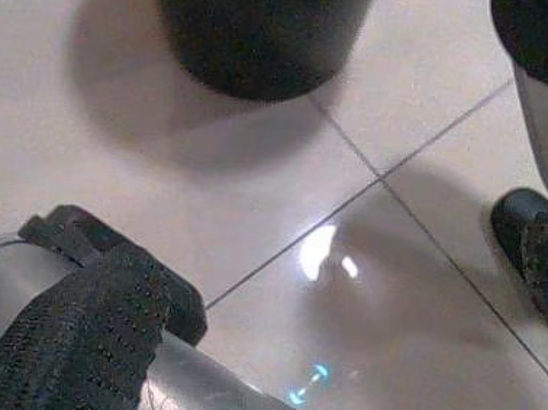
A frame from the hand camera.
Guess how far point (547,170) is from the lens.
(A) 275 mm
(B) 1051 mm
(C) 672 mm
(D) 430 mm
(D)
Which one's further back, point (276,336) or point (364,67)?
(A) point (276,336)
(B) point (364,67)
(B)
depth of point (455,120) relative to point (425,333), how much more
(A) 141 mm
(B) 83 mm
(B)
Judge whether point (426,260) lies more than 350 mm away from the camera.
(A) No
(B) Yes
(B)
